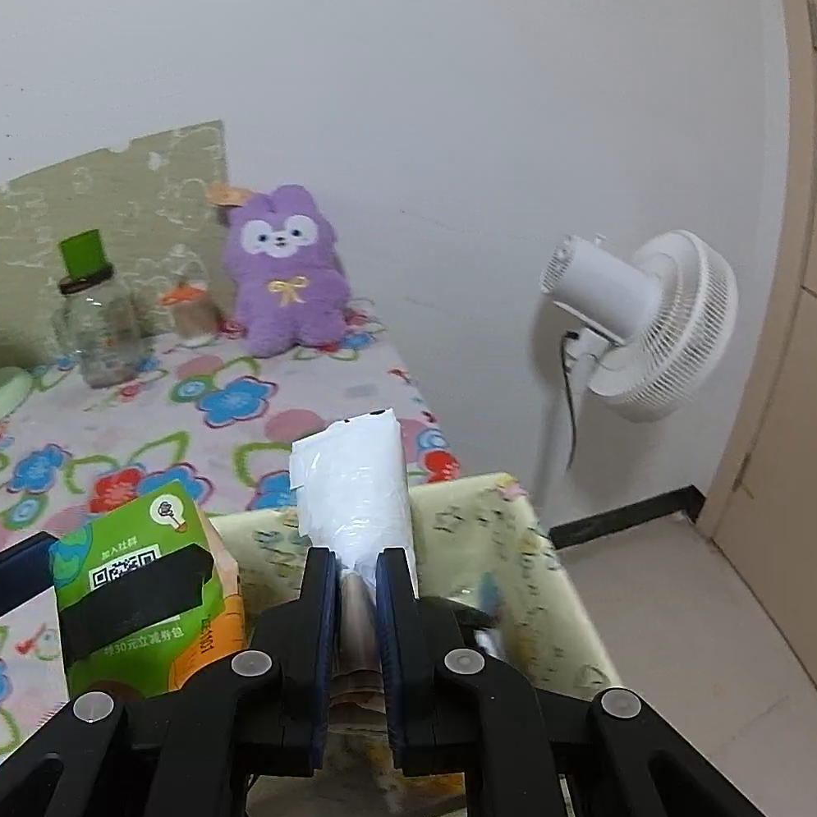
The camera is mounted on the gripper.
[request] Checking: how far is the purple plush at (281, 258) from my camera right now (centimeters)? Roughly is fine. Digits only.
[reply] 56
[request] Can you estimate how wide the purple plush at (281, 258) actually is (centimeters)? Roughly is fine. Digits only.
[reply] 12
